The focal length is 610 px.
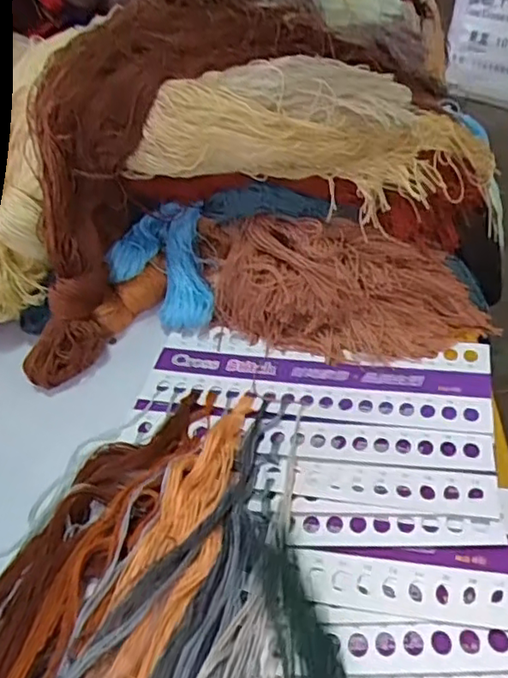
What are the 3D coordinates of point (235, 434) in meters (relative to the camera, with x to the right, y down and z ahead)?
(-0.012, 0.063, 0.403)

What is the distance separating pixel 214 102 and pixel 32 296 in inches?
8.20

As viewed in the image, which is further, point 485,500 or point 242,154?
point 242,154

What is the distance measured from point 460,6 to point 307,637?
1469 mm

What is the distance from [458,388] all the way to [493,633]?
0.159 meters

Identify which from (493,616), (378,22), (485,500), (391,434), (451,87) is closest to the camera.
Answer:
(493,616)

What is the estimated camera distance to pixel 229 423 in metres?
0.405

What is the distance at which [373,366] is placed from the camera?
437mm

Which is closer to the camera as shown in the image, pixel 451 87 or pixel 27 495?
pixel 27 495

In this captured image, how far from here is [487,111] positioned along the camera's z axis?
1520mm

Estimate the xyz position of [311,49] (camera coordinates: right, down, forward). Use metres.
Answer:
(0.043, -0.215, 0.455)

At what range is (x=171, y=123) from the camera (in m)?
0.416

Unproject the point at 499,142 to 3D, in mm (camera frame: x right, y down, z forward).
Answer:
(569, -454, 1419)

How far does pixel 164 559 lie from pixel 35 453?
5.61 inches

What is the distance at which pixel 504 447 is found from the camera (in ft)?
1.226

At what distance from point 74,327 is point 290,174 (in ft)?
0.636

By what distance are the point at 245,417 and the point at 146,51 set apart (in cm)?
26.0

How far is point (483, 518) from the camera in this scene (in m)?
0.342

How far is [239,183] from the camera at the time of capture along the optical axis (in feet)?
1.483

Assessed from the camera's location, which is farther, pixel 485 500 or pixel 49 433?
pixel 49 433

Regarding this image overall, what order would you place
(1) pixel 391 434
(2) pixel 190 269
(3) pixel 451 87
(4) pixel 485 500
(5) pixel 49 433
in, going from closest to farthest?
1. (4) pixel 485 500
2. (1) pixel 391 434
3. (5) pixel 49 433
4. (2) pixel 190 269
5. (3) pixel 451 87

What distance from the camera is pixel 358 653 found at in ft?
0.992

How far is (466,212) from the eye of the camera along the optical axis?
0.454 meters
